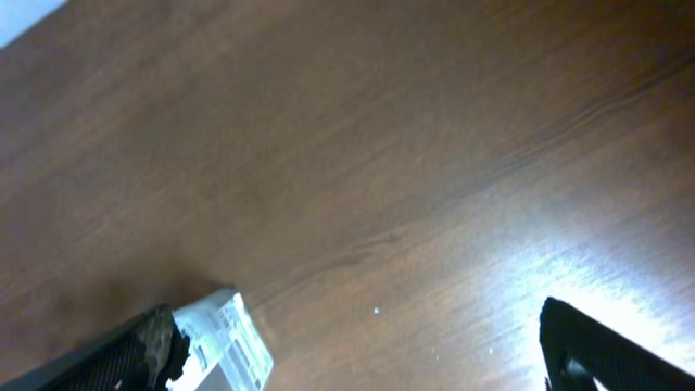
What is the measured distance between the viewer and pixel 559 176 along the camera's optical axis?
0.370 m

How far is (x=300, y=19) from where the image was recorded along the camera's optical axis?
38.4 cm

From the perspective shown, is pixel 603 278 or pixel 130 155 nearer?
pixel 603 278

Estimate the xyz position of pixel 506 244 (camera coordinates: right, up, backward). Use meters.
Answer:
(0.175, -0.055, -0.379)

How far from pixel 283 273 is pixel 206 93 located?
221 millimetres

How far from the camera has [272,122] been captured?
392mm

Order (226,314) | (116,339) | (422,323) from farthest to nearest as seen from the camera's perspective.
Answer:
(422,323) > (226,314) > (116,339)

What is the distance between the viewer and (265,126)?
15.49 inches

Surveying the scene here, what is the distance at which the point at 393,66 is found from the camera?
1.241 feet

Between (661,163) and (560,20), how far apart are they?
0.182 metres

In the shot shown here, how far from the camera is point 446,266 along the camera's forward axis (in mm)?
385

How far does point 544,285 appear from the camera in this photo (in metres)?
0.378

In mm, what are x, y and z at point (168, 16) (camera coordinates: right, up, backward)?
(-199, 201, -396)

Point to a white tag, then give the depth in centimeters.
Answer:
[231,339], 34.1 centimeters

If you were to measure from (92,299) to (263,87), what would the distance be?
1.075 feet

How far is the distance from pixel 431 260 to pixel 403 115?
0.160 metres

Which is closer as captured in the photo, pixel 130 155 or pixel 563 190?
pixel 563 190

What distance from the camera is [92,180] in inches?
16.31
